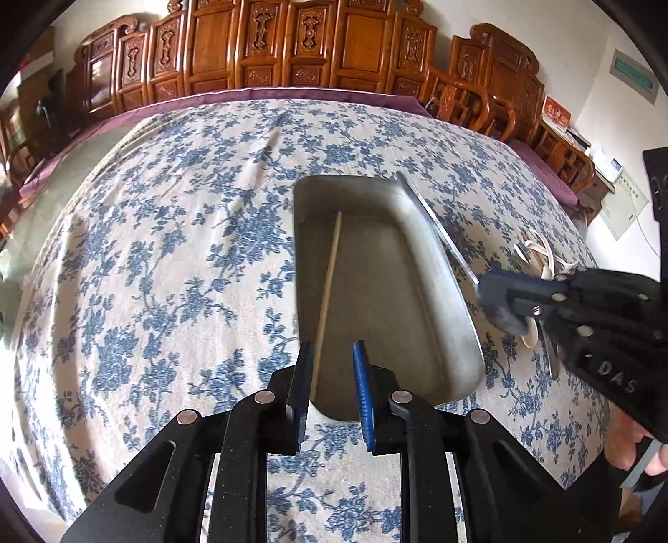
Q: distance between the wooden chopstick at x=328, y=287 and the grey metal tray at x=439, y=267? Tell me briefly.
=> That's roughly 98mm.
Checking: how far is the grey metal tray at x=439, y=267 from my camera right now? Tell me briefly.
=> The grey metal tray at x=439, y=267 sits about 203mm away.
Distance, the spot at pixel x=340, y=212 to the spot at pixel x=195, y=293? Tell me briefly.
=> It comes to 169mm.
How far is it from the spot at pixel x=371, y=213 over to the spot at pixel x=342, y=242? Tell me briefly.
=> Straight line: 51mm.
